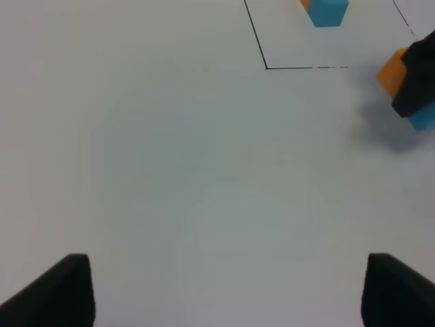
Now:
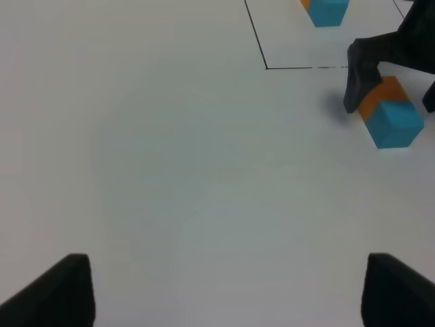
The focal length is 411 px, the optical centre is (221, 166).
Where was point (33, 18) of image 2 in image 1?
[33, 18]
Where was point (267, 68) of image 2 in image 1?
[267, 68]
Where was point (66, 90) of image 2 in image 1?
[66, 90]
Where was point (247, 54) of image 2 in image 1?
[247, 55]
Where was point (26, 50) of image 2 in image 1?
[26, 50]
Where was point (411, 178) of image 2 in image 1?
[412, 179]
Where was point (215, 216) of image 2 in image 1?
[215, 217]
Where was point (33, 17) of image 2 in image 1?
[33, 17]
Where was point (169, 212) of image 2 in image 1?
[169, 213]
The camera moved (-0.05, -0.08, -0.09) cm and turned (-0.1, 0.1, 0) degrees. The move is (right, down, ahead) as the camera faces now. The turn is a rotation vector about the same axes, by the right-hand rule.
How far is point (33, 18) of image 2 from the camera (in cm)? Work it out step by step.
Match in image 1: (33, 18)
Lens distortion: small
With the camera's turn undone = (33, 18) rotated by (0.1, -0.1, 0) degrees = (32, 17)
Parallax in x = 32 - 33 = -1 px, too small to triangulate
Depth by eye ~ 51.0 cm
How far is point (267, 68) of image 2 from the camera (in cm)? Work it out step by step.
Match in image 1: (267, 68)
Lens distortion: small
With the camera's turn undone = (267, 68) rotated by (0.1, -0.1, 0) degrees = (266, 67)
Parallax in x = 266 - 267 = -1 px, too small to triangulate
Depth by eye ~ 51.1 cm
